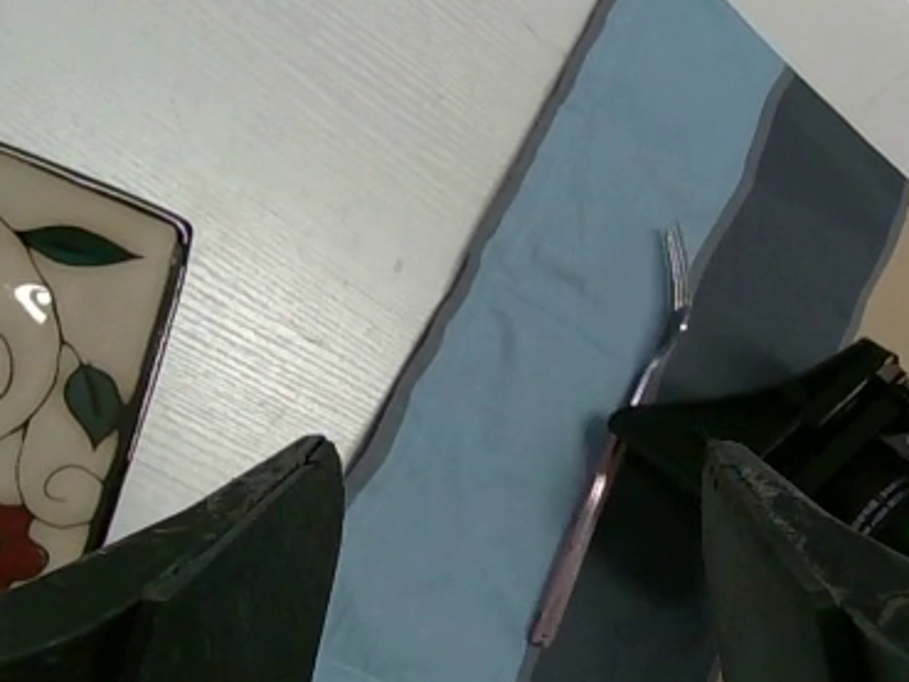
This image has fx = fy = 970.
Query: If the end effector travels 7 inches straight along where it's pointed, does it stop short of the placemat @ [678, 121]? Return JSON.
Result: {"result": true}
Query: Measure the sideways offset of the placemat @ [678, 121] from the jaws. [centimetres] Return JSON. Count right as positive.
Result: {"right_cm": 6.9}
